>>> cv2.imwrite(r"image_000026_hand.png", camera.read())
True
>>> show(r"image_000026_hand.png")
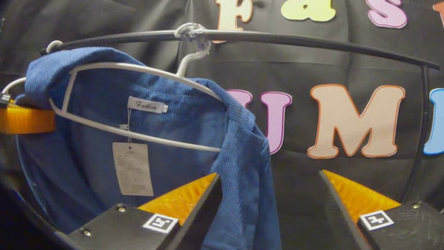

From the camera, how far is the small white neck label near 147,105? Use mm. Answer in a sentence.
Relative to the camera, the small white neck label near 147,105 sits at a depth of 233 mm.
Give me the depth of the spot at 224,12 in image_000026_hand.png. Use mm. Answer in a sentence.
The spot at 224,12 in image_000026_hand.png is at a depth of 820 mm.
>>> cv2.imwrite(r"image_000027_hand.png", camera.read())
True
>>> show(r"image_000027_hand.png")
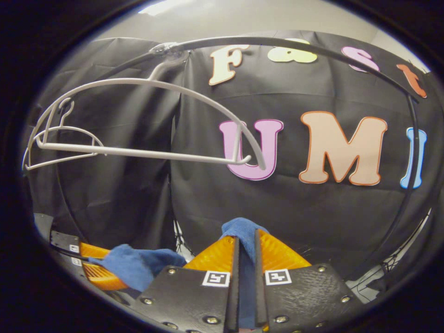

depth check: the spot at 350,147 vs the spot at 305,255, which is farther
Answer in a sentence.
Seen from the camera, of the spot at 350,147 and the spot at 305,255 the further one is the spot at 305,255.
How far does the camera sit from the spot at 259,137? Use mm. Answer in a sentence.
The distance between the camera and the spot at 259,137 comes out to 570 mm.
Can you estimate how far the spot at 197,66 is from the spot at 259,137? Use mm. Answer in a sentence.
The direct distance between the spot at 259,137 and the spot at 197,66 works out to 746 mm.
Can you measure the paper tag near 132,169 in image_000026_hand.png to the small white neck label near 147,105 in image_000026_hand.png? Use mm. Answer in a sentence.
The estimated distance from the small white neck label near 147,105 in image_000026_hand.png to the paper tag near 132,169 in image_000026_hand.png is 101 mm.
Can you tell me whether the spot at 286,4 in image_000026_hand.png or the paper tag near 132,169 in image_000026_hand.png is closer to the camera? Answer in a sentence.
Of the spot at 286,4 in image_000026_hand.png and the paper tag near 132,169 in image_000026_hand.png, the lower depth value goes to the paper tag near 132,169 in image_000026_hand.png.
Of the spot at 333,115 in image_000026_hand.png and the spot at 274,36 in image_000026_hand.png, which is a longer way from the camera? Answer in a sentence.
Of the spot at 333,115 in image_000026_hand.png and the spot at 274,36 in image_000026_hand.png, the one with the larger depth is the spot at 333,115 in image_000026_hand.png.
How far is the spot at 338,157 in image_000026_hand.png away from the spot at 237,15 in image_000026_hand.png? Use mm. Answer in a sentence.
In the real scene, the spot at 338,157 in image_000026_hand.png and the spot at 237,15 in image_000026_hand.png are separated by 872 mm, point to point.
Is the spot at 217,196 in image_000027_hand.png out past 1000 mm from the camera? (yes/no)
No.
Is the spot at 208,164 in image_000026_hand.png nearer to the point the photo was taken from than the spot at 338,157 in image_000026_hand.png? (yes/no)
Yes.
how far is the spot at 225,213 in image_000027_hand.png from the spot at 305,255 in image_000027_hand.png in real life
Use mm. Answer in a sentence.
Between the spot at 305,255 in image_000027_hand.png and the spot at 225,213 in image_000027_hand.png, the distance is 482 mm.
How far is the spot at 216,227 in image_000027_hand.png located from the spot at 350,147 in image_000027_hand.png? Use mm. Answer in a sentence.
The estimated distance from the spot at 350,147 in image_000027_hand.png to the spot at 216,227 in image_000027_hand.png is 777 mm.
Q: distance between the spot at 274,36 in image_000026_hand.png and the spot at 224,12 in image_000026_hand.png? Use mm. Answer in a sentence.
distance from the spot at 274,36 in image_000026_hand.png to the spot at 224,12 in image_000026_hand.png is roughly 785 mm
